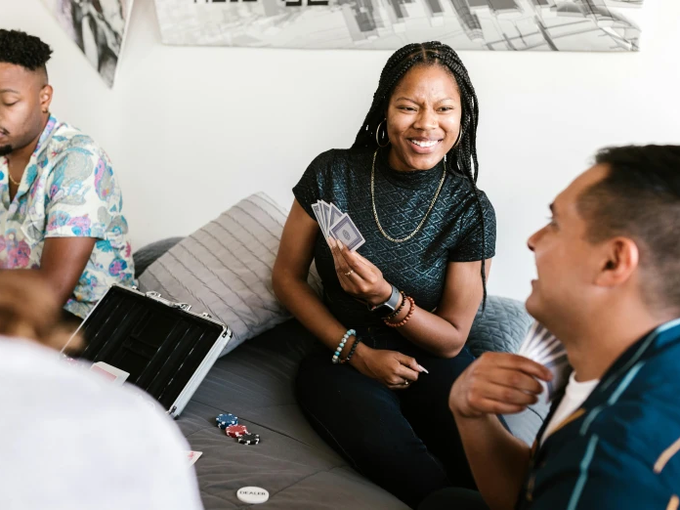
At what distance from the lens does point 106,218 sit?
7.17 feet

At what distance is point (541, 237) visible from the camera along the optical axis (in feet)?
3.81

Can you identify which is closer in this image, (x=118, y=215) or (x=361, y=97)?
(x=118, y=215)

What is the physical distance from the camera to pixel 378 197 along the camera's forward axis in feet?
6.65

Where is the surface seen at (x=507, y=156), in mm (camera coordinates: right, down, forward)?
(583, -342, 2478)

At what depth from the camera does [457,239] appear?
6.54ft

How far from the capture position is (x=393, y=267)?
78.1 inches

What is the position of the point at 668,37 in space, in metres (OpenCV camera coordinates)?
(1.02, -0.68, 2.21)

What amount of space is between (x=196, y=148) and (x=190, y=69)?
0.33 m

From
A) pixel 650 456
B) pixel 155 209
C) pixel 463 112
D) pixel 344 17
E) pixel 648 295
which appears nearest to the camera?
pixel 650 456

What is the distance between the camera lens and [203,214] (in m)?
3.16

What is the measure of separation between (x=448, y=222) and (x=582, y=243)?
36.6 inches

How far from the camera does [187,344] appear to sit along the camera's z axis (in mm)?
1960

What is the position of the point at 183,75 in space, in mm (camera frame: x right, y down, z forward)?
(-666, -762, 3059)

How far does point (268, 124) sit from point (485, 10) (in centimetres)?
99

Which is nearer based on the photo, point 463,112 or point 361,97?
point 463,112

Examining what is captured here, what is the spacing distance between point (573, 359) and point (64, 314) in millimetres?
1656

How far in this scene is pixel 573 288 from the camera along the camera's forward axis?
3.52 feet

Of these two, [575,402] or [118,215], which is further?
[118,215]

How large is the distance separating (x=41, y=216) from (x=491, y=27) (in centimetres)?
155

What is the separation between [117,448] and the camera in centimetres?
56

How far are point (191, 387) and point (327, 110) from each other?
1305 millimetres

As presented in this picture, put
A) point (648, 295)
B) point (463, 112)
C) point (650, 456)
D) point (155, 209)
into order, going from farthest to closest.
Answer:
point (155, 209) → point (463, 112) → point (648, 295) → point (650, 456)
